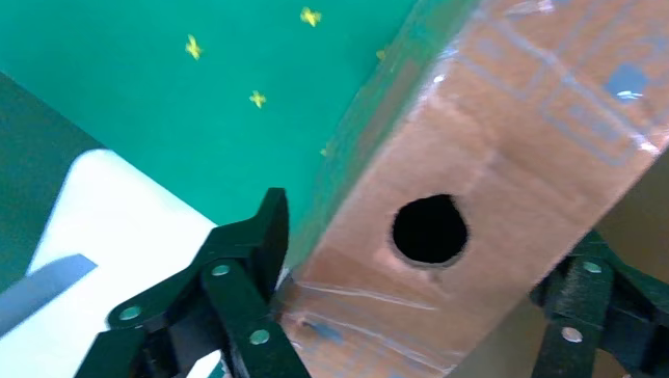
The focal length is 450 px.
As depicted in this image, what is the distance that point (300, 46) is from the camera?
0.337 meters

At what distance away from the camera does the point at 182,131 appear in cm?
39.3

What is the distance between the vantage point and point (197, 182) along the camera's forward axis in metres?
0.412

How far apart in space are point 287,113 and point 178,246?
180 mm

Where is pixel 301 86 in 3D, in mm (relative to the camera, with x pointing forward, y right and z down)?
(350, -24, -79)

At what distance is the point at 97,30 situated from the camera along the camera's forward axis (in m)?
0.372

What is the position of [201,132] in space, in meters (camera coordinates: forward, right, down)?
(0.389, -0.111, -0.047)

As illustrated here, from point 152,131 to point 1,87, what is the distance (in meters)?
0.143

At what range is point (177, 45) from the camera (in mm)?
360

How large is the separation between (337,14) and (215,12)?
9.3 centimetres

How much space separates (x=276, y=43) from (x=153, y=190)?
0.609ft

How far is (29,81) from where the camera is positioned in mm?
409

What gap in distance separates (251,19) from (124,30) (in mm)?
108

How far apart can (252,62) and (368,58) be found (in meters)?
0.090

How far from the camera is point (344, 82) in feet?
1.117

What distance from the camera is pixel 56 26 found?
37.9 centimetres

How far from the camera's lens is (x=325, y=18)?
0.324m

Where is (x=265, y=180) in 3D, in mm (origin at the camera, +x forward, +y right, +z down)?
(393, -58, -8)
